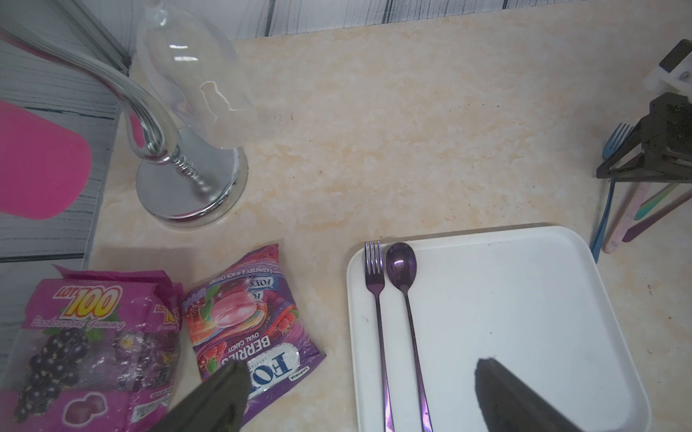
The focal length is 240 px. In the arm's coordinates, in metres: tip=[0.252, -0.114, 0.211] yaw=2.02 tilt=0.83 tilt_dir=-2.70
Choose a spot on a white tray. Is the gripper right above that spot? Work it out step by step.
White tray: at (504, 318)
Going straight down, the gripper lands at: (352, 338)
Error right in the picture: about 0.178 m
Error up in the picture: about 0.020 m
Picture right, in the arm's axes = (cos(yaw), sin(yaw)) = (cos(2.02), sin(2.02)) = (-0.434, 0.901)
Picture up, in the arm's axes = (-sin(yaw), cos(yaw)) = (-0.901, -0.434)
Move = error right * picture right + error up * picture up = 0.178 * (-0.434, 0.901) + 0.020 * (-0.901, -0.434) = (-0.095, 0.152) m
Target = tip + move = (0.252, -0.114) + (-0.095, 0.152) = (0.157, 0.038) m
Distance to move = sqrt((-0.095)^2 + 0.152^2) = 0.179 m
Lined up (within 0.02 m)? 0.179 >= 0.02, so no
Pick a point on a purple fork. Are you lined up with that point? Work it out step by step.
Purple fork: at (375, 269)
Going straight down, the gripper lands at: (352, 338)
Error right in the picture: about 0.027 m
Error up in the picture: about 0.072 m
Picture right, in the arm's axes = (cos(yaw), sin(yaw)) = (cos(2.02), sin(2.02)) = (-0.434, 0.901)
Picture up, in the arm's axes = (-sin(yaw), cos(yaw)) = (-0.901, -0.434)
Move = error right * picture right + error up * picture up = 0.027 * (-0.434, 0.901) + 0.072 * (-0.901, -0.434) = (-0.077, -0.007) m
Target = tip + move = (0.252, -0.114) + (-0.077, -0.007) = (0.175, -0.121) m
Distance to move = sqrt((-0.077)^2 + (-0.007)^2) = 0.077 m
Lined up (within 0.02 m)? 0.077 >= 0.02, so no
